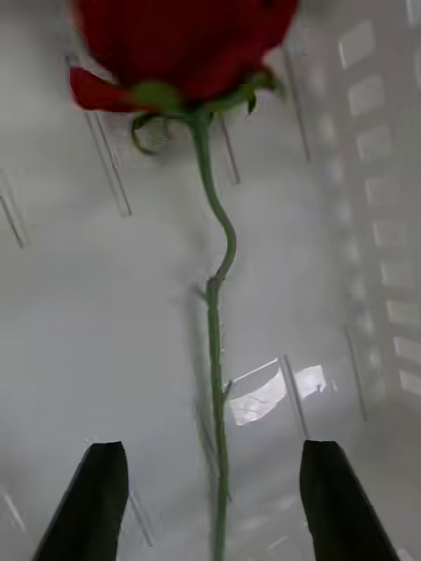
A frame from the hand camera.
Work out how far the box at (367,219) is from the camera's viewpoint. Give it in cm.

The box at (367,219) sits about 20.3 cm away.

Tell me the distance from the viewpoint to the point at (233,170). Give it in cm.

Estimated at 18.6 cm.

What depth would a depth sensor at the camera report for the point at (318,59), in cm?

Roughly 19.0 cm.

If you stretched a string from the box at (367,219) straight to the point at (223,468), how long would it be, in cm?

roughly 17.1 cm

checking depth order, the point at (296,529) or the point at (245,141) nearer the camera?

Pretty sure it's the point at (245,141).

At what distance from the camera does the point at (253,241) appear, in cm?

The camera is 19.4 cm from the point at (253,241).

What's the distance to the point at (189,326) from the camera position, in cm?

Approximately 18.7 cm.

